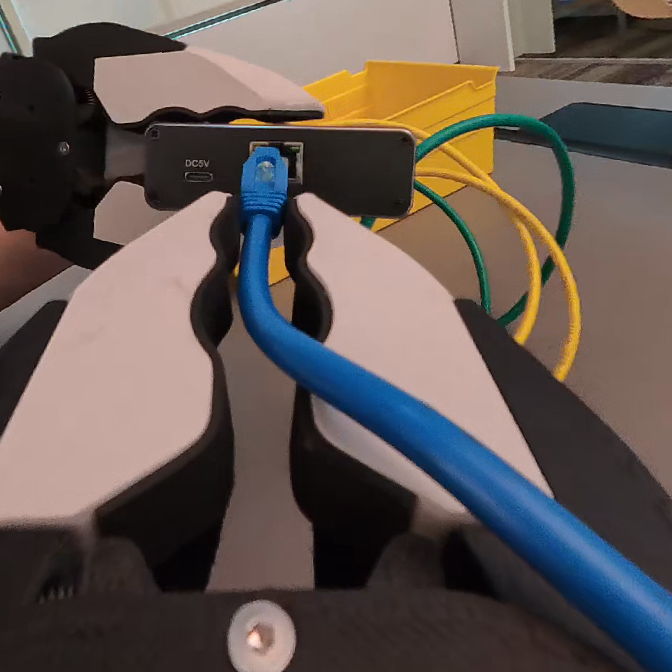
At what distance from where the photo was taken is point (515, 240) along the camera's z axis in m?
0.473

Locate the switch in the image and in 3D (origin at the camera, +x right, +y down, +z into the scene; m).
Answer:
(343, 167), at (0.001, -0.051, 0.168)

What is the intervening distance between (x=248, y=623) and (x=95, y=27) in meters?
0.219

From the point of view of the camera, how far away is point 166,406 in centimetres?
7.8

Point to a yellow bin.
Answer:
(418, 95)

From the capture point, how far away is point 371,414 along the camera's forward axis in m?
0.074

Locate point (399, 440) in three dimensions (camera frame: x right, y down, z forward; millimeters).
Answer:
(6, 11, 71)

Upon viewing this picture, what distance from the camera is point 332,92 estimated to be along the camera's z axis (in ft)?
2.134

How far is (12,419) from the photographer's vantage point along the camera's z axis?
7.4 centimetres

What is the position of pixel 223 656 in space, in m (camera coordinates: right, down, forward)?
(-0.010, 0.026, 0.054)

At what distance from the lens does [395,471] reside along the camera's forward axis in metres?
0.074

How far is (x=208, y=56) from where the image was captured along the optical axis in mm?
191

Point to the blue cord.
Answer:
[396,412]

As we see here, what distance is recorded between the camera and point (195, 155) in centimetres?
17.1
